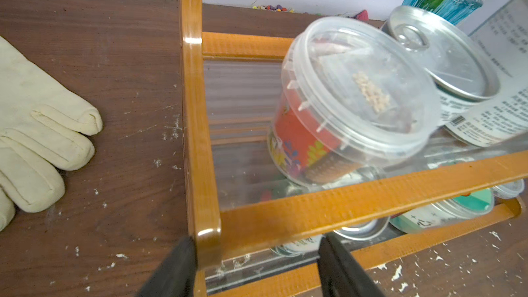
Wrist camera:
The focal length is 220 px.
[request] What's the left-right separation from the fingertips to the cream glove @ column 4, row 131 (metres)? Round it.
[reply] Left by 0.26 m.
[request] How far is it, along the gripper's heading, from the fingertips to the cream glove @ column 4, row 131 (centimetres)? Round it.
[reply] Approximately 14 cm.
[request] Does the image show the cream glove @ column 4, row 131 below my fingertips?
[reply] No.
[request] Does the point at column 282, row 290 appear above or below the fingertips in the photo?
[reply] Below.
